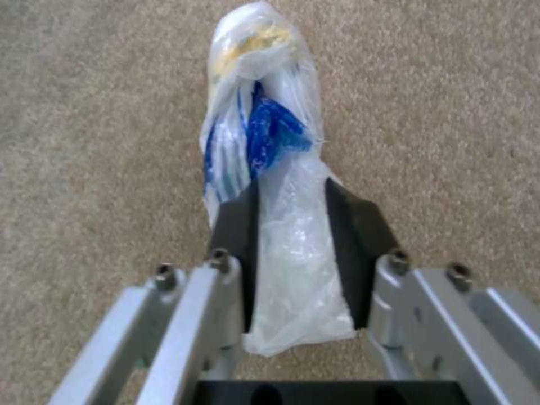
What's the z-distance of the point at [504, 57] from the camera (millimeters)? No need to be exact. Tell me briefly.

Its depth is about 204 mm.

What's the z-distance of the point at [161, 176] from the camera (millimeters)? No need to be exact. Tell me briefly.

Its depth is about 186 mm.

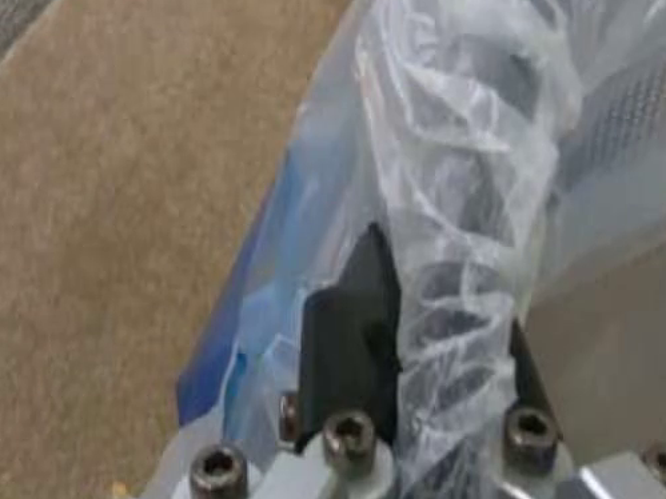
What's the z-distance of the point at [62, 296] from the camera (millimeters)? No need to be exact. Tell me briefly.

Its depth is about 429 mm.

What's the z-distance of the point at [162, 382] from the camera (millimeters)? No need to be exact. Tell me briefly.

Its depth is about 418 mm.

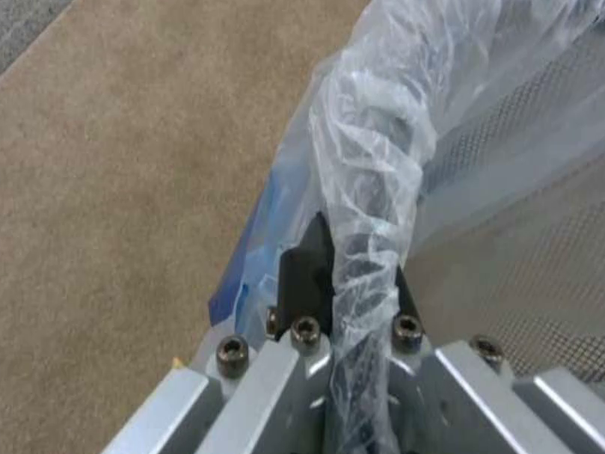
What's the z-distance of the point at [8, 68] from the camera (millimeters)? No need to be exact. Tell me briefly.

Its depth is about 509 mm.

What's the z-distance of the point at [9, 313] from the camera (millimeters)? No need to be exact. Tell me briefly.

Its depth is about 383 mm.

